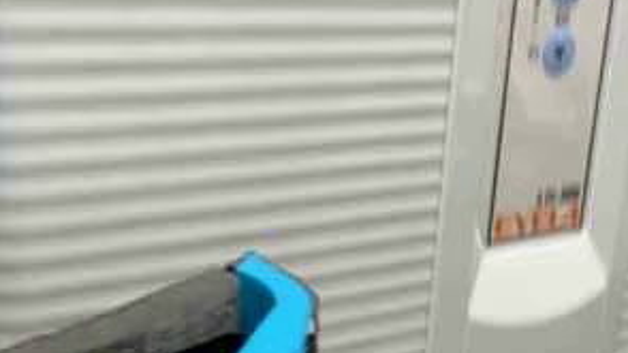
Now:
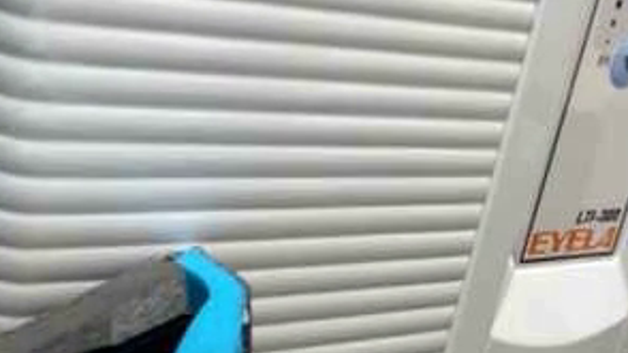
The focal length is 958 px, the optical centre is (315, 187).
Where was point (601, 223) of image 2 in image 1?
[562, 202]
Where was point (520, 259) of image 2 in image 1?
[487, 243]
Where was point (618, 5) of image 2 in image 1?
[537, 2]
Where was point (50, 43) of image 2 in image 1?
[20, 92]
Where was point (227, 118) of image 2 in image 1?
[185, 139]
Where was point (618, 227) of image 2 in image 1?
[580, 205]
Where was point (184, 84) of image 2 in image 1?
[142, 113]
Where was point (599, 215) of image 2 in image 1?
[558, 194]
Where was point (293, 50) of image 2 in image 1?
[236, 73]
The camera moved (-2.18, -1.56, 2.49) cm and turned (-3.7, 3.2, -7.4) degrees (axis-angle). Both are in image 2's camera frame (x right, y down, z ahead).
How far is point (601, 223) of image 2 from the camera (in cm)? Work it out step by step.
Match in image 1: (562, 202)
Lens distortion: small
Corrected for the turn = (562, 202) rotated by (3.7, -3.2, 7.4) degrees = (506, 168)
Disparity in x = 506 - 601 = -95 px
Pixels from centre = 506 - 315 = 191 px
Depth = (focal length × move right - pixels from centre × move ahead) / disparity = (958 × (-2.18) - 191 × 2.49) / (-95) = (-2088.44 - 475.59) / (-95) = -2564.03 / (-95) = 27.0 cm
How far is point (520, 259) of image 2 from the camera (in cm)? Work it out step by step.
Match in image 1: (487, 243)
Lens distortion: small
Corrected for the turn = (487, 243) rotated by (3.7, -3.2, 7.4) degrees = (427, 199)
Disparity in x = 427 - 520 = -93 px
Pixels from centre = 427 - 315 = 112 px
Depth = (focal length × move right - pixels from centre × move ahead) / disparity = (958 × (-2.18) - 112 × 2.49) / (-93) = (-2088.44 - 278.88) / (-93) = -2367.32 / (-93) = 25.5 cm
